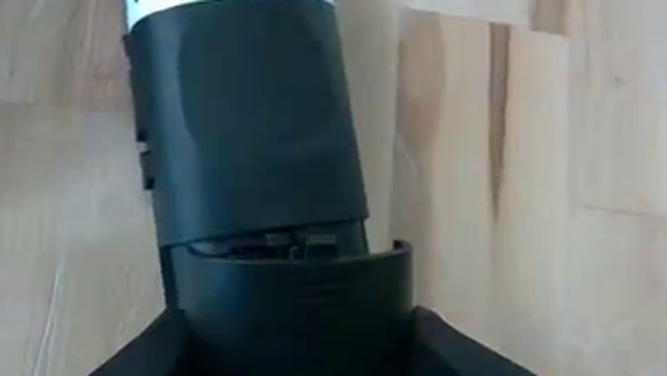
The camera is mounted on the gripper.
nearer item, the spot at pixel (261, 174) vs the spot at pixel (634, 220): The spot at pixel (261, 174)
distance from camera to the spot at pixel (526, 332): 5.7 inches
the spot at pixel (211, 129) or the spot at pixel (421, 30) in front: The spot at pixel (211, 129)
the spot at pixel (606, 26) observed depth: 6.5 inches
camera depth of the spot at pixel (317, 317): 3.5 inches
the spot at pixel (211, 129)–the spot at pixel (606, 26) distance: 4.4 inches
